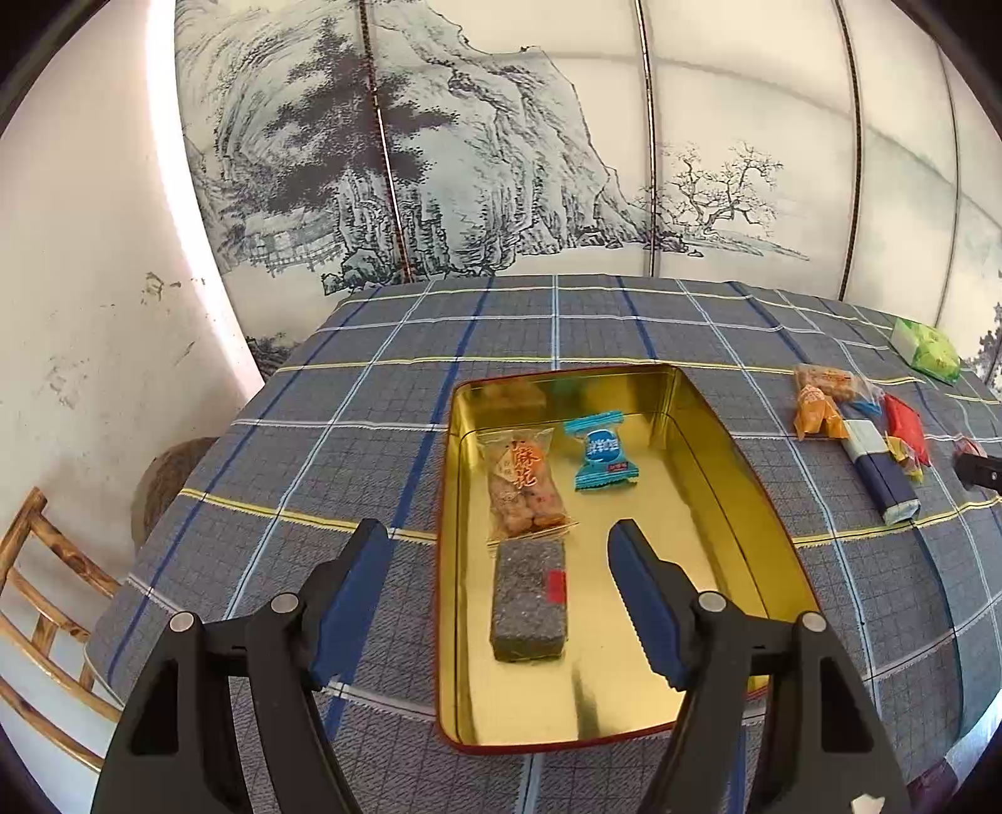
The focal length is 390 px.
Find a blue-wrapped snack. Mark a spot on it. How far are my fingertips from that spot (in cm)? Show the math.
Where the fingertips would meet: pixel (497, 526), depth ≈ 13.1 cm
Blue-wrapped snack: pixel (607, 464), depth ≈ 25.0 cm
Ahead = object depth − fingertip depth = 25.0 − 13.1 = 11.9 cm
Right of the fingertips ≈ 7.3 cm
Down from the fingertips ≈ -0.9 cm
Distance = √(ahead² + right² + down²) = √(11.9² + 7.3² + (-0.9)²) = 14.0 cm
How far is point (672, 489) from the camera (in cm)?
24.7
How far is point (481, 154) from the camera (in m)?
0.57
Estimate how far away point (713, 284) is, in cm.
54.7
